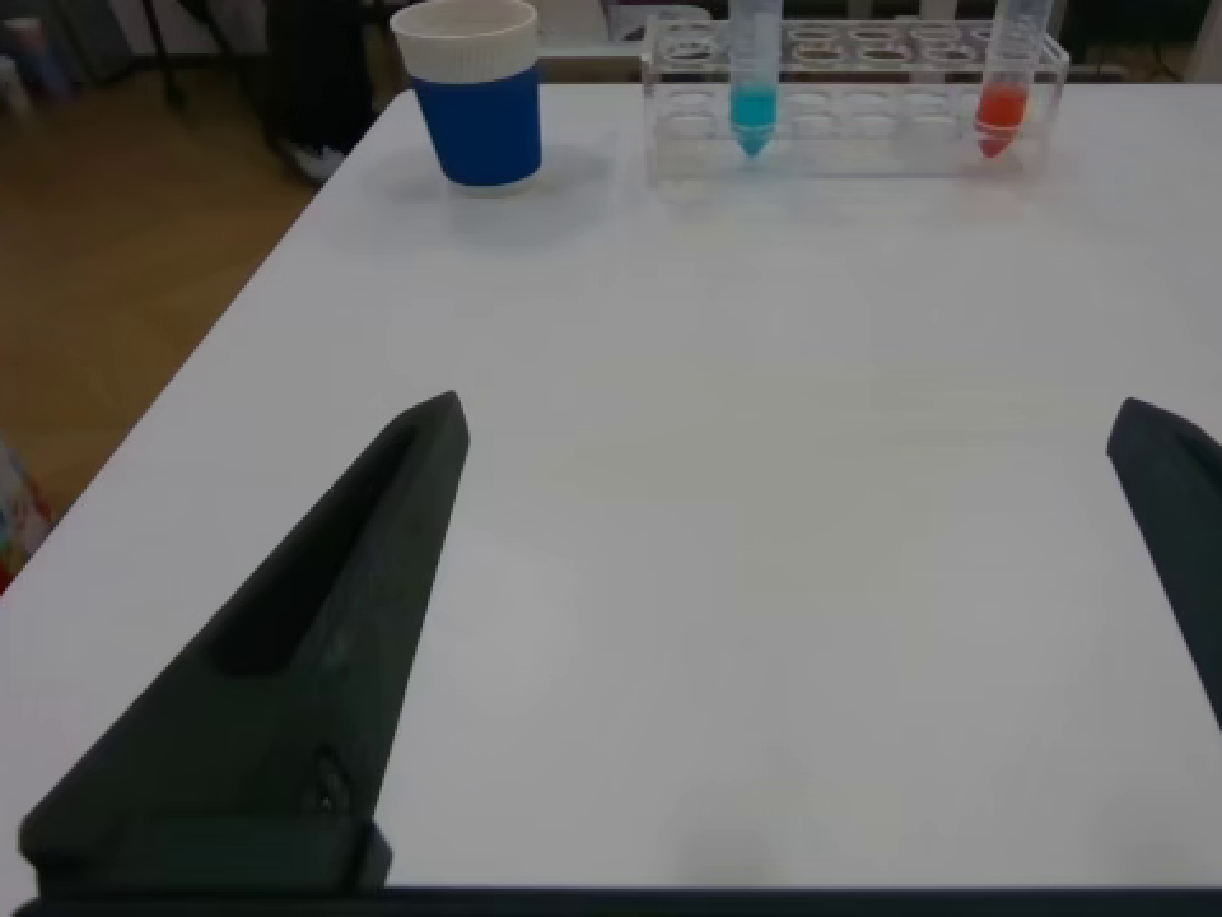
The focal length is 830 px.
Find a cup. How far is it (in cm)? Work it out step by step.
Location: (469, 39)
Edges: (418, 98), (538, 94)
Span in pixels = sqrt((538 - 418)^2 + (98 - 94)^2) = 120 px
True span: about 6.4 cm
Distance from the camera = focal length * true span / span in pixels = 830 * 6.4 / 120 = 44.3 cm
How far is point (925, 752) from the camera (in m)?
0.24
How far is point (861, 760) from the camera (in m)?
0.23
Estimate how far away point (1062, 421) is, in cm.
33.9
